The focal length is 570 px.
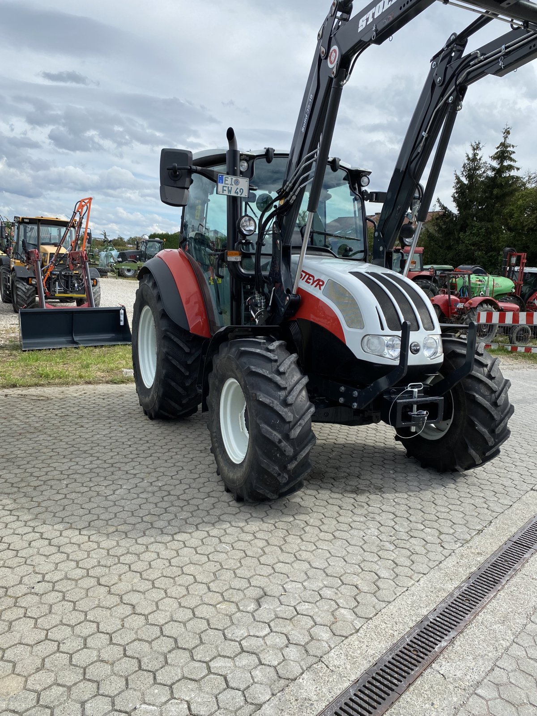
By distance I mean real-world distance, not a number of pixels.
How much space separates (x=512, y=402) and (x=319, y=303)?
15.0 feet

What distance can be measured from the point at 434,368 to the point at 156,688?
269 cm

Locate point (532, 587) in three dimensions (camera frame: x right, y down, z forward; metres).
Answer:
(1.40, 1.22, 3.01)

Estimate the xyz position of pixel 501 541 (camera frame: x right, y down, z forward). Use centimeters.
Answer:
(143, 113, 349)

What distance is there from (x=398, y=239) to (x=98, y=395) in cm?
381

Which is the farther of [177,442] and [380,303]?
[177,442]

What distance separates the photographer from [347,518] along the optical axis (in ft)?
12.0

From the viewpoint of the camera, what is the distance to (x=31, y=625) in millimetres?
2482

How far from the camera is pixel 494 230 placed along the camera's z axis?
94.3 feet

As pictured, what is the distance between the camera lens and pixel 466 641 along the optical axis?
255 centimetres

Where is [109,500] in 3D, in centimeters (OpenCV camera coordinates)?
(-105, 94, 376)

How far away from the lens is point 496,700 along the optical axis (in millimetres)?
2211

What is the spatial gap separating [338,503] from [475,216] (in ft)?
97.2

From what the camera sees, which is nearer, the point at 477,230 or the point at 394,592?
the point at 394,592

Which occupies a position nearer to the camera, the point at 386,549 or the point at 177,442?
the point at 386,549

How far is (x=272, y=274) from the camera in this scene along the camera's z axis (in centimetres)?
425

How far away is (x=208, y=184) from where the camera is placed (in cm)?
509

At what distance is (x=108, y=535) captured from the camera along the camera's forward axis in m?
3.29

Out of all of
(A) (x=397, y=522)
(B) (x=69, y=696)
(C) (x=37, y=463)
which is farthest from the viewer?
(C) (x=37, y=463)

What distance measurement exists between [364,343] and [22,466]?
2.71 meters

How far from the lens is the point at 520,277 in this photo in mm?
15711

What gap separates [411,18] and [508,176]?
29561mm

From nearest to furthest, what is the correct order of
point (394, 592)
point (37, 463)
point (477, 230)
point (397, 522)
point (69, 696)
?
point (69, 696) → point (394, 592) → point (397, 522) → point (37, 463) → point (477, 230)
